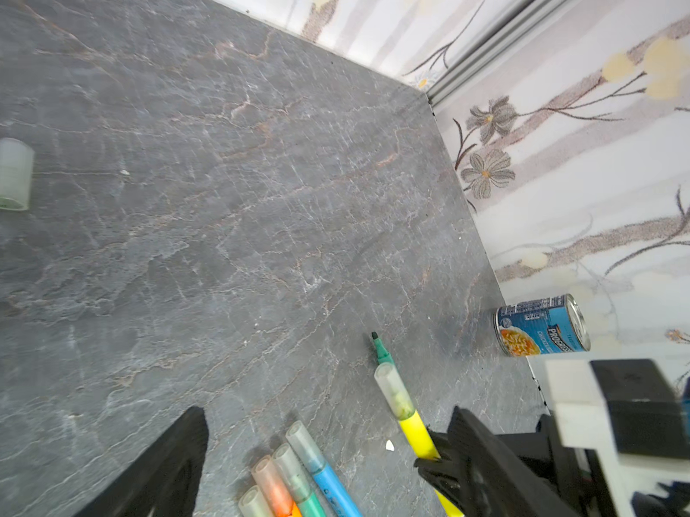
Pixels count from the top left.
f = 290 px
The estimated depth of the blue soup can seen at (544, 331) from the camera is 47.5 cm.
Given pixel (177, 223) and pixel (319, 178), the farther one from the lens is pixel (319, 178).
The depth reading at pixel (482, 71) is 63.9 cm.
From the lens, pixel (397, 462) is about 29.3 cm away.
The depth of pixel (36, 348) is 14.8 cm.
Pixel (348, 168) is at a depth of 37.8 cm.
